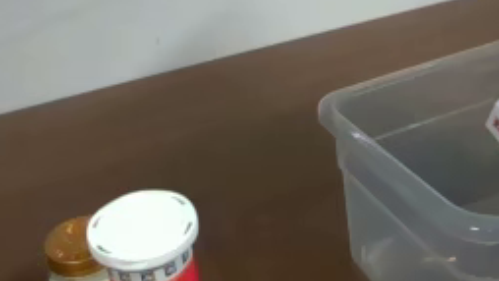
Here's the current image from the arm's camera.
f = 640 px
If the robot turned its wrist camera as little as possible so that the jar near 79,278 ended up dead centre, would it turn left or right?
Answer: Left.
Which way does the container near 472,256 travel if it's shoved outward, away from the photo's middle, right or left?
Answer: Right.
Poking the jar so it moves toward the image's vertical centre line: right or left side?
Answer: Left.
Cutting away the image from the top down, is the white cap near 144,226 gone before the jar?
Answer: Yes.
To approach the white cap near 144,226, should a gripper at the image's centre head right or left in the picture?
Answer: Left.
I want a half-size crop that includes the white cap near 144,226. Which half do I discard, left or right?
Answer: Right.
